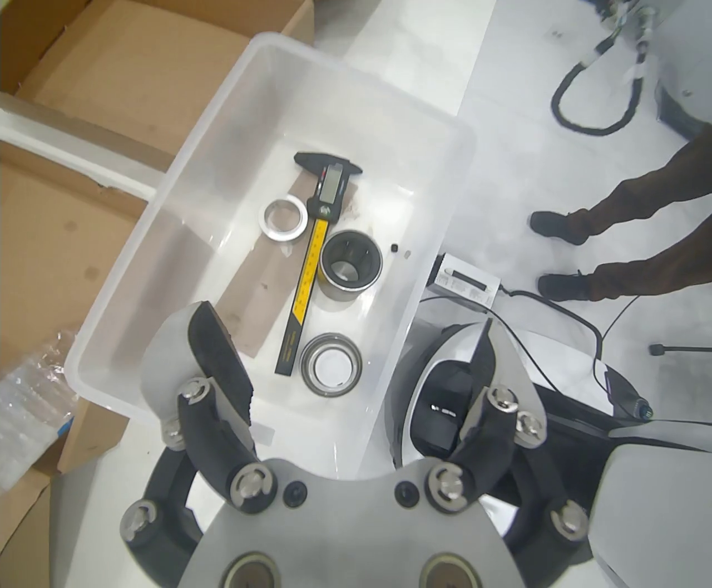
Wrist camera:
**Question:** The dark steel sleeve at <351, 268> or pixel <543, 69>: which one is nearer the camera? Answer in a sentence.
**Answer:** Of the dark steel sleeve at <351, 268> and pixel <543, 69>, the camera is closer to the dark steel sleeve at <351, 268>.

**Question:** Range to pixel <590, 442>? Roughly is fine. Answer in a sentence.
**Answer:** The estimated depth of pixel <590, 442> from the camera is 58 cm.

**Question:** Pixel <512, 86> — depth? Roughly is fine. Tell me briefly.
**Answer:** Looking through the camera, pixel <512, 86> is about 121 cm away.

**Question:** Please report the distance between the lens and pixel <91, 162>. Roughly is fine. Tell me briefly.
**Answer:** The distance from the camera to pixel <91, 162> is 26 cm.

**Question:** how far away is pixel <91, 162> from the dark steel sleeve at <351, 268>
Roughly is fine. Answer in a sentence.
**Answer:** Measured point to point, the dark steel sleeve at <351, 268> and pixel <91, 162> are 30 cm apart.

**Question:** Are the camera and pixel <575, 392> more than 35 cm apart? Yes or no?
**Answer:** yes

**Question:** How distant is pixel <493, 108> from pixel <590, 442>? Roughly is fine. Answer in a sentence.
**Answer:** The segment joining pixel <590, 442> and pixel <493, 108> has a length of 138 cm.

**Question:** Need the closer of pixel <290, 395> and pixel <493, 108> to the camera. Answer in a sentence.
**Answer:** Comparing how far pixel <290, 395> and pixel <493, 108> are from the camera, the nearer is pixel <290, 395>.

